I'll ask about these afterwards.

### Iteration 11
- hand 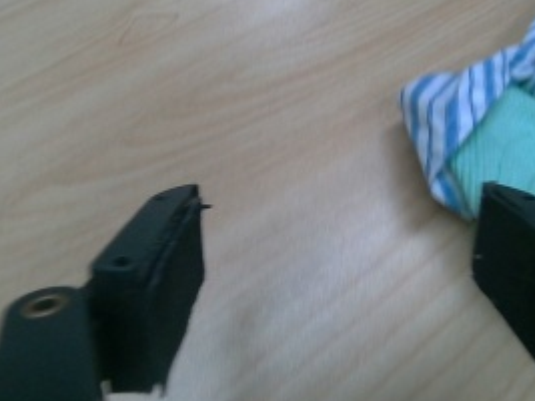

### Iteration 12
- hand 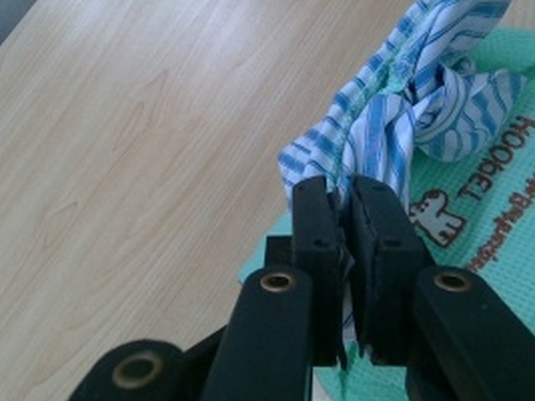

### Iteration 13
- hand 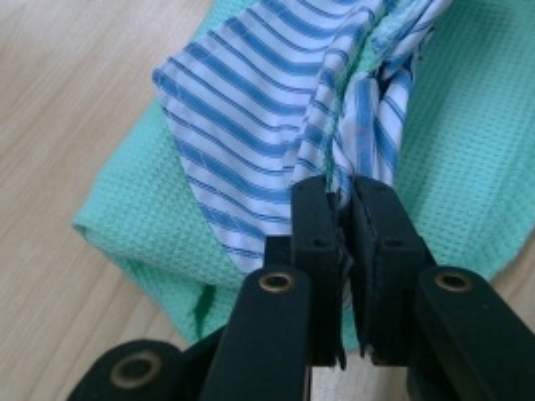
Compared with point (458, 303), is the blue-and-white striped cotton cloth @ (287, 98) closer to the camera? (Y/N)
N.
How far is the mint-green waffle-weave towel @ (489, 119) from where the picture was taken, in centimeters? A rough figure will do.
14cm.
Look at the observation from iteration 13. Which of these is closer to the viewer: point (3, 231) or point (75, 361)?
Point (75, 361).
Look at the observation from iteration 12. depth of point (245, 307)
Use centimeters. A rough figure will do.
7cm.
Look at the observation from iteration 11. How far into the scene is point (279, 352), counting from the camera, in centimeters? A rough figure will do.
14cm.
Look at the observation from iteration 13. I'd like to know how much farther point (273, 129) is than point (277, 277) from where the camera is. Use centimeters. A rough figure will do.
6cm.
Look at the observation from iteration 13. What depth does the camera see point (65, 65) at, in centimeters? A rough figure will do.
22cm.
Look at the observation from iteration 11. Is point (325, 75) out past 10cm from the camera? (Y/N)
Y.
